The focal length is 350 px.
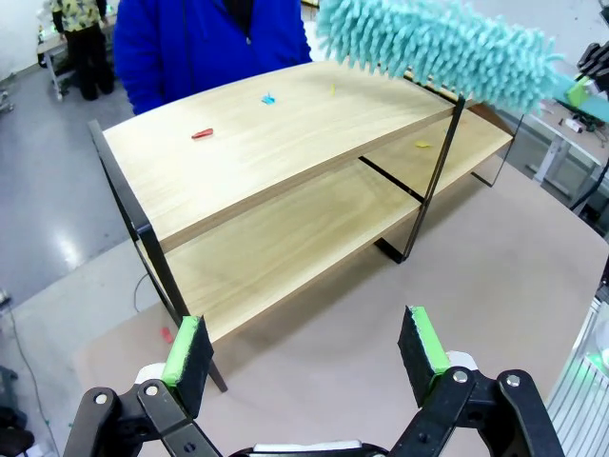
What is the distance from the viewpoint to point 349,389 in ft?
1.602

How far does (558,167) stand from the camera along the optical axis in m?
2.235

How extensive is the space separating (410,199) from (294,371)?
1.086 ft

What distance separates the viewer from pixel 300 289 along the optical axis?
432mm

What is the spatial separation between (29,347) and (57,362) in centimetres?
22.2

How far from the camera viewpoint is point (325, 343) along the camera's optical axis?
21.22 inches

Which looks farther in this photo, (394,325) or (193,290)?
(394,325)

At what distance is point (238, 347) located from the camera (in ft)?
1.725

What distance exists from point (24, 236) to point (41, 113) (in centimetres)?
197.3

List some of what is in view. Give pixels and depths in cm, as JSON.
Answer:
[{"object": "shelves", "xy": [284, 143], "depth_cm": 31.3}]

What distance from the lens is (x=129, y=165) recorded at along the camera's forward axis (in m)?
0.287

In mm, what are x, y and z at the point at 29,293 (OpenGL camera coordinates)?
(-1531, -334, -1465)

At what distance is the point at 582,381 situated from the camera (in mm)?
589

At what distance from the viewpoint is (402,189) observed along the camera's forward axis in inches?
21.98

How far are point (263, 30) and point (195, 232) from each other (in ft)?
1.922

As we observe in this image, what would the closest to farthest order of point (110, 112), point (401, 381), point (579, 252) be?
point (401, 381) → point (579, 252) → point (110, 112)

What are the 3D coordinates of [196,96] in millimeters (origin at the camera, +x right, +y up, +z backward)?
(-128, 163, -376)

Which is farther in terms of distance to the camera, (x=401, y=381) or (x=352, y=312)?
(x=352, y=312)
